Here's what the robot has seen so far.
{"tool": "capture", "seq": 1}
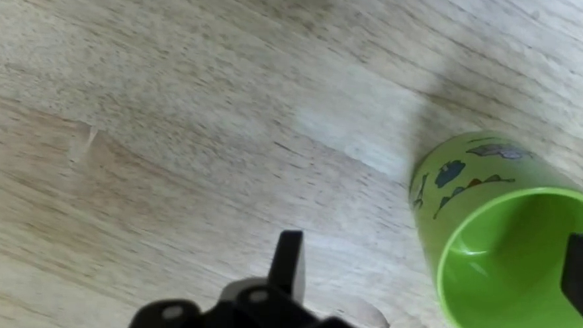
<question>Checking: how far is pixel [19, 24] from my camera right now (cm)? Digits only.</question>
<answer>28.8</answer>
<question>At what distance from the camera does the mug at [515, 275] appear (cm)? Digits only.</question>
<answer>26.5</answer>
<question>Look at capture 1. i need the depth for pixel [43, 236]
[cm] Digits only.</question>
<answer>32.8</answer>
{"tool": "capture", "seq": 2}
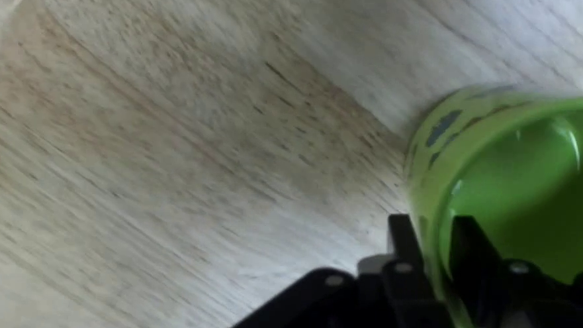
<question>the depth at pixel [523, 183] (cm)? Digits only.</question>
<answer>21.9</answer>
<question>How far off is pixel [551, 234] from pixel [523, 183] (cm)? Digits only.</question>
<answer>2.6</answer>
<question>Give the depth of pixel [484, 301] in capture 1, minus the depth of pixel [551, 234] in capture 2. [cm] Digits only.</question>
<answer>4.0</answer>
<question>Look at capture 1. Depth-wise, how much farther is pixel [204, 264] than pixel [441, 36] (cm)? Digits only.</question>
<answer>5.9</answer>
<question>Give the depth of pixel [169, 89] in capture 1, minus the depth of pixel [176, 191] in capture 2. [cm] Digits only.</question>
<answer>5.5</answer>
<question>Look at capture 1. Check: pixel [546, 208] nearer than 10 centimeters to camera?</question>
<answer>No.</answer>
